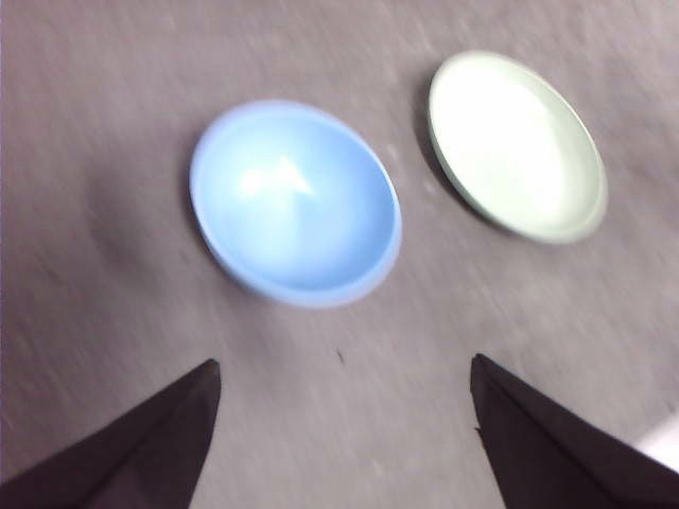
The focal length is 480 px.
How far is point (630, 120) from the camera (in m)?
0.610
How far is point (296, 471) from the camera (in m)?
0.299
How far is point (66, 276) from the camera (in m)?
0.292
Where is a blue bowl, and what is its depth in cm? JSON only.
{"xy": [295, 203], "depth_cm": 36.4}
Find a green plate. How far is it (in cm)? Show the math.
Location: (517, 144)
Endpoints: (436, 71), (594, 229)
Apparent size = √((594 - 436)² + (229 - 71)²) = 223 px
Real size ≈ 21.5 cm
Depth = focal length × real size / apparent size = 480 × 21.5 / 223 = 46.3 cm
